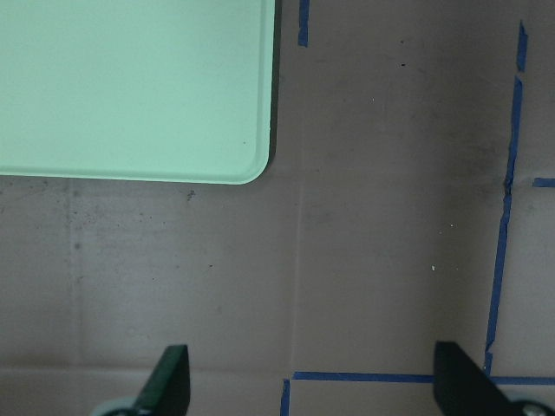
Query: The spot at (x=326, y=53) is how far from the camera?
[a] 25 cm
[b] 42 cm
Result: b
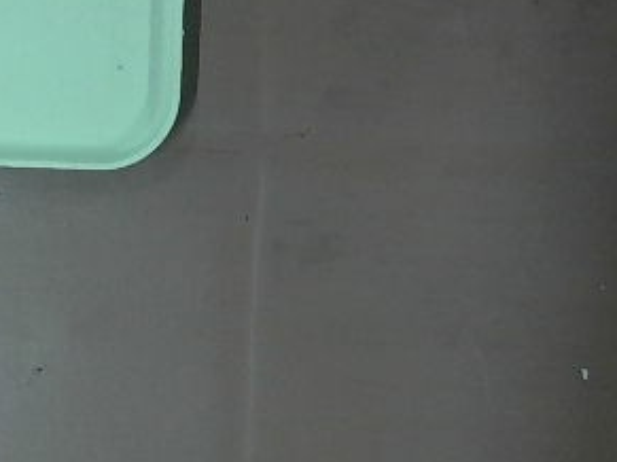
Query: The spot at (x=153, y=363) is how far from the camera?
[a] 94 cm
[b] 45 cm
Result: b
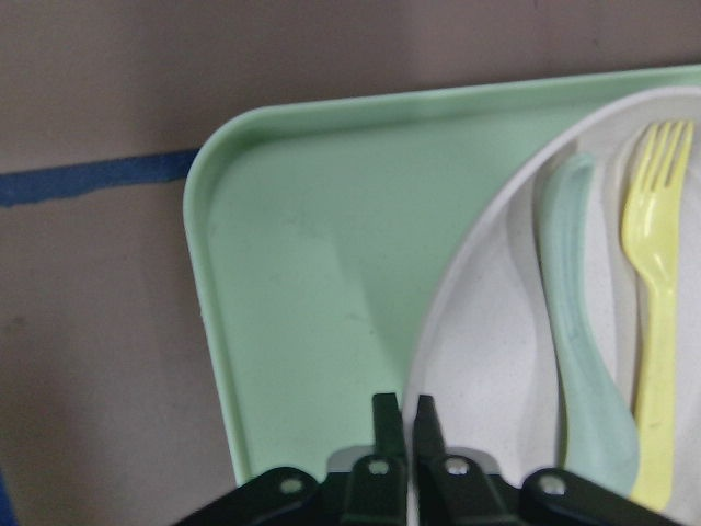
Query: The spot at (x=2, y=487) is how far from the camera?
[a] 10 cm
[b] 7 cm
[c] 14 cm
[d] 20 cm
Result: d
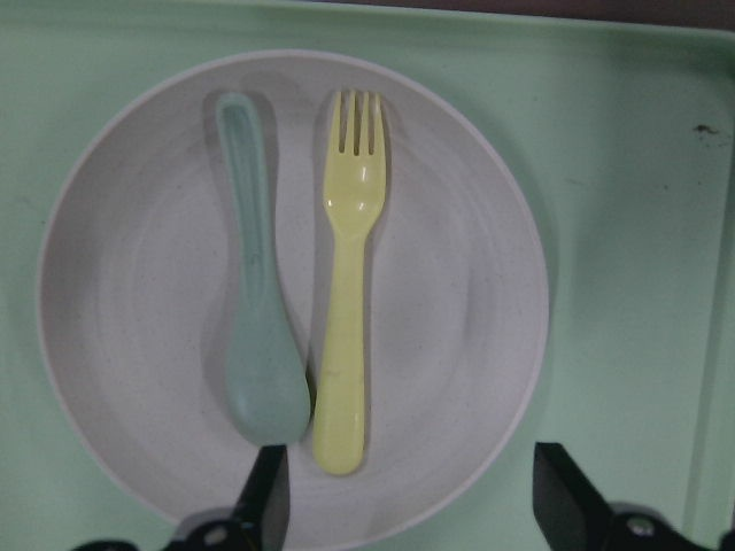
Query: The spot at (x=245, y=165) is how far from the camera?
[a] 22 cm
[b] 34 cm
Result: a
